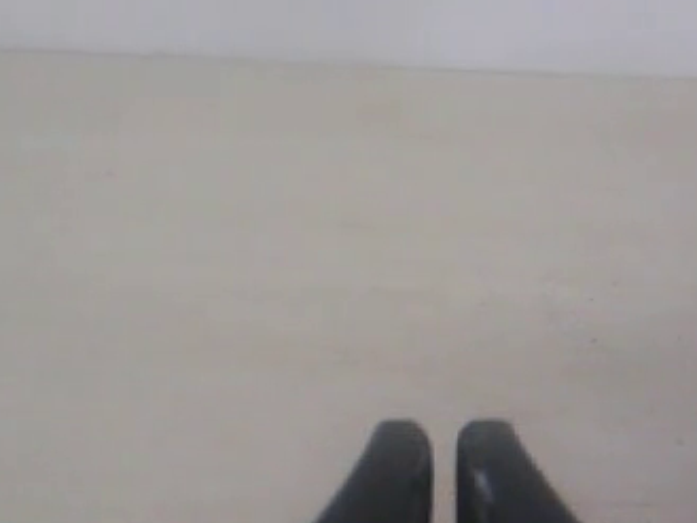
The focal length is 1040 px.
**Question:** For this image, determine the depth of pixel column 481, row 369. Use cm. Roughly is fine.
**Answer:** 42 centimetres

**Question:** distance camera pixel column 564, row 79
Use cm. Roughly is fine.
**Answer:** 65 centimetres

**Question:** How far away from the viewer does pixel column 22, row 111 sit? Use cm. Roughly is fine.
**Answer:** 63 centimetres

**Question:** Find the depth of pixel column 261, row 221. Use cm. Roughly is fine.
**Answer:** 52 centimetres

**Question:** Pixel column 382, row 267 — depth? Use cm. Roughly is fine.
**Answer:** 48 centimetres

